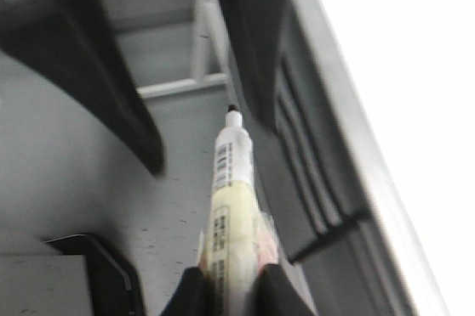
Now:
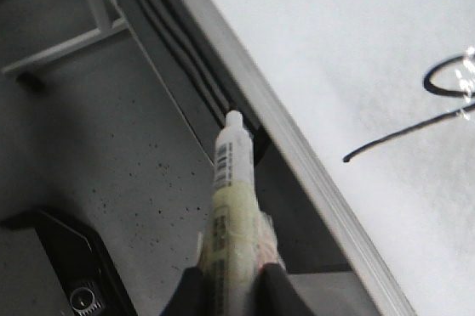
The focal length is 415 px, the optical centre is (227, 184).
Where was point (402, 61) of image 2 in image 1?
out of view
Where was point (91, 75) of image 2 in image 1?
[169, 120]
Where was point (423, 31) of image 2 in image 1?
out of view
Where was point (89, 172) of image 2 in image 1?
[145, 210]
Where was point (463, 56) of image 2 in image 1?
out of view
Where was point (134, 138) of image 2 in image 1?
[195, 188]
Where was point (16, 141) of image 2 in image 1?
[86, 166]
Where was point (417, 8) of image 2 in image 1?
out of view
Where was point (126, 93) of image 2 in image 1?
[198, 143]
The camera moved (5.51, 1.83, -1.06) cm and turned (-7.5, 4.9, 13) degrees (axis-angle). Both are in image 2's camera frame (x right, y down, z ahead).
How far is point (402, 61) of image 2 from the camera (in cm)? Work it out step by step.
Match in image 1: out of view, so can't triangulate
Depth ≈ 22.8 cm
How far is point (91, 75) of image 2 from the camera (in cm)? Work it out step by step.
Match in image 1: (169, 120)
Lens distortion: small
Corrected for the turn = (169, 120) rotated by (7.5, -4.9, -13) degrees = (110, 81)
Parallax in x = 110 - 91 = 19 px
Pixels from centre = 110 - 227 = -117 px
Depth = (focal length · move right - pixels from centre · move ahead) / parallax = (415 · 5.51 - (-117) · (-1.06)) / 19 = (2286.65 - 124.02) / 19 = 2162.63 / 19 = 113.8 cm
